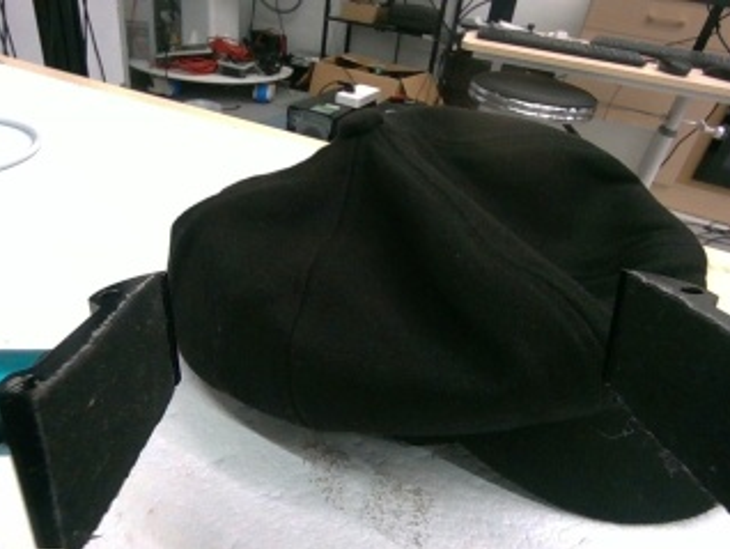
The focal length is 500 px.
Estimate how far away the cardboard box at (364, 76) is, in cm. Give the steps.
Real size ≈ 66.7 cm
Edge pixels: (312, 72), (436, 82)
Size in pixels = √((436 − 312)² + (82 − 72)²) = 124 px
Depth = focal length × real size / size in pixels = 500 × 66.7 / 124 = 269.0 cm
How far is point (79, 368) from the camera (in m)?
0.065
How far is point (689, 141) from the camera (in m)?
2.063
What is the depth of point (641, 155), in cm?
169.5
